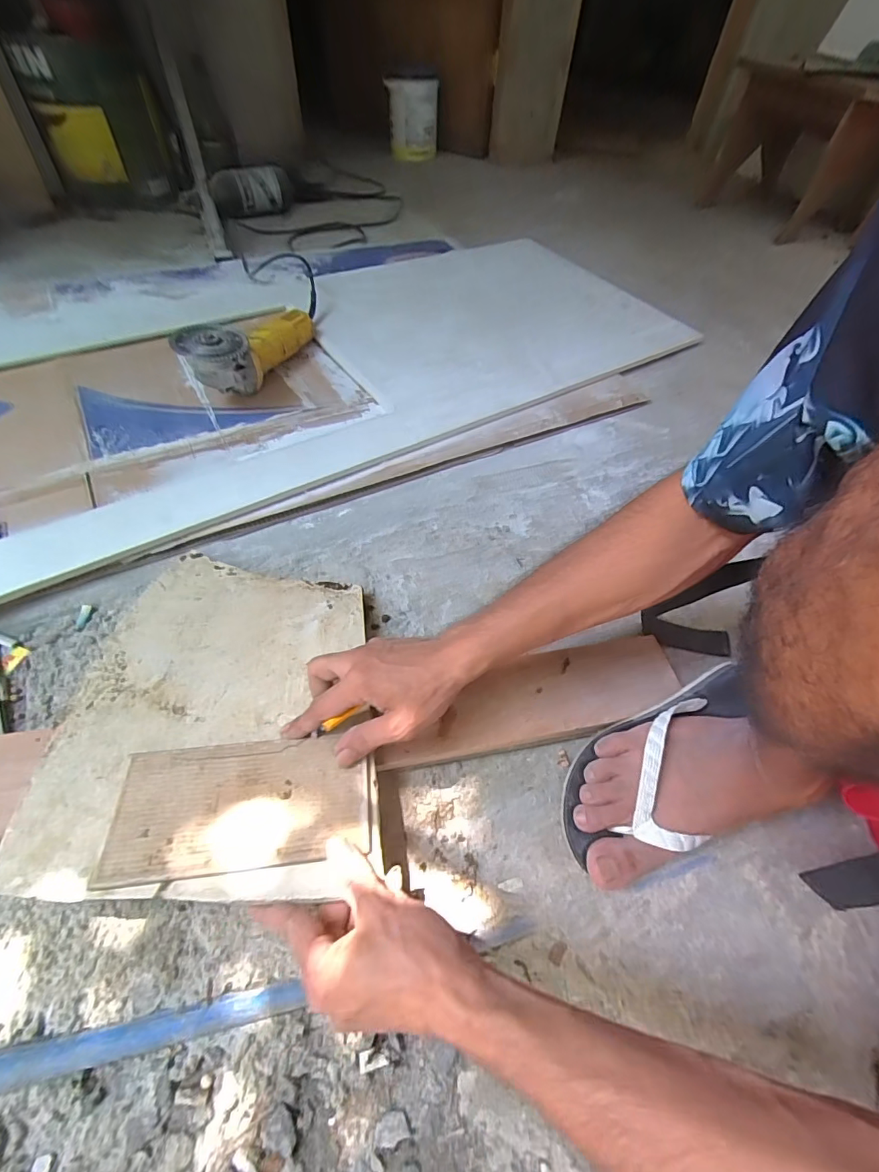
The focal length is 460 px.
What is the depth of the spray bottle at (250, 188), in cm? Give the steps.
Edges: (211, 196), (292, 188)
True size ~ 20.7 cm
Size in the image = sqrt((292 - 211)**2 + (196 - 188)**2) = 81 px
Depth = focal length * true size / size in the image = 460 * 20.7 / 81 = 117.6 cm
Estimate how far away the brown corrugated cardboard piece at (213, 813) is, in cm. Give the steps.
Edges: (109, 826), (369, 793)
True size ~ 21.1 cm
Size in the image = sqrt((369 - 109)**2 + (826 - 793)**2) = 262 px
Depth = focal length * true size / size in the image = 460 * 21.1 / 262 = 37.0 cm
